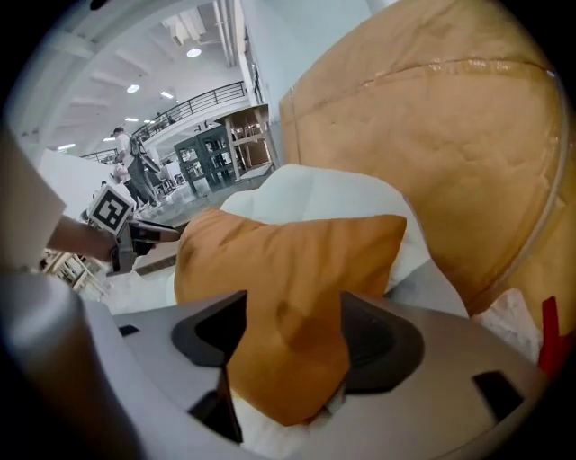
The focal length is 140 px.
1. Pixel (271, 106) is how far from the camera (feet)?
5.4 ft
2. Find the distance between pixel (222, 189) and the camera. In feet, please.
4.7 ft
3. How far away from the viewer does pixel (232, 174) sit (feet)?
6.8 ft
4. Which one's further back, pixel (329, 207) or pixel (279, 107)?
pixel (279, 107)
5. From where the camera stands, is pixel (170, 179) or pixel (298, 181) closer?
pixel (298, 181)
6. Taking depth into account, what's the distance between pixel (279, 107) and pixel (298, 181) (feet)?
4.1 ft
